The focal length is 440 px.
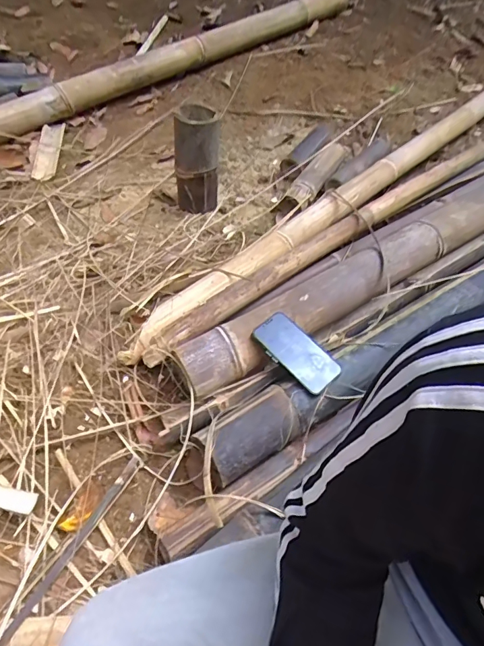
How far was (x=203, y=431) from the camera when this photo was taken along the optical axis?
0.65 meters

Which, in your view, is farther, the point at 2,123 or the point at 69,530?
the point at 2,123

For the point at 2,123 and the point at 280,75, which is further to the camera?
the point at 280,75

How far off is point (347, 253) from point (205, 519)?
577mm

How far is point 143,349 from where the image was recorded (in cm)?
76.0

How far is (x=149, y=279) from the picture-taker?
91.5 cm

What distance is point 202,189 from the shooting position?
100.6 cm

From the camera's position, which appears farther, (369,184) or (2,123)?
(2,123)

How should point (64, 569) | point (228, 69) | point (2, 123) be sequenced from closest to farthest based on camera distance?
point (64, 569) < point (2, 123) < point (228, 69)

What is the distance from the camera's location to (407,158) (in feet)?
3.63

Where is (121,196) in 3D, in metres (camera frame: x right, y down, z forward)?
(-0.309, -0.322, 1.114)

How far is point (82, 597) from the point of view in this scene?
574 mm

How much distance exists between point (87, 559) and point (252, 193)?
2.891 ft

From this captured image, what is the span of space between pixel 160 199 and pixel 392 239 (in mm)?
570

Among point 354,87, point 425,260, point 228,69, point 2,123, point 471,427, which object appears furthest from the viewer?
point 228,69

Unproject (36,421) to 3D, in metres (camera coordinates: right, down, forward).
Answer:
(-0.325, 0.155, 0.692)

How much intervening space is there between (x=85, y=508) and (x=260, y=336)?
36.2 cm

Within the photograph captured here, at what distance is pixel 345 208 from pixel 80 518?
30.38 inches

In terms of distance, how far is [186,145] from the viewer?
3.100 feet

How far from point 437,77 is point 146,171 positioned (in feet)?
3.58

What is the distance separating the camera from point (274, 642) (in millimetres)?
363

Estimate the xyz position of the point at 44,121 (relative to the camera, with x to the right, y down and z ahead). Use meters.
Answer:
(-0.587, -0.597, 1.297)

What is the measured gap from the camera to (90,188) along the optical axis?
116.3cm
